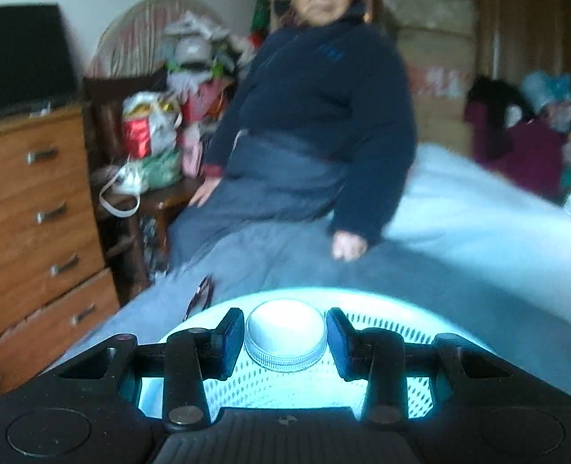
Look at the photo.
range delta pixel 75,11 minus pixel 558,299: 645 mm.
pixel 144,232 observed depth: 1547 mm.
depth to pixel 502,109: 1485 mm.
pixel 144,232–pixel 16,122 distance: 848 mm.
